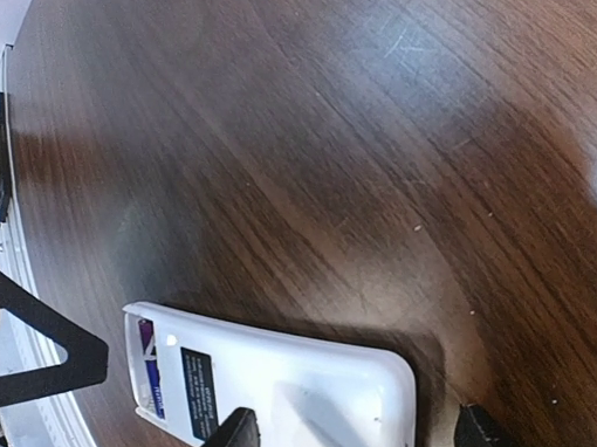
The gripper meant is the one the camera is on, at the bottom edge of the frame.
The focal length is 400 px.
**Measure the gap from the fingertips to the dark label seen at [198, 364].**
I estimate 6.3 cm.

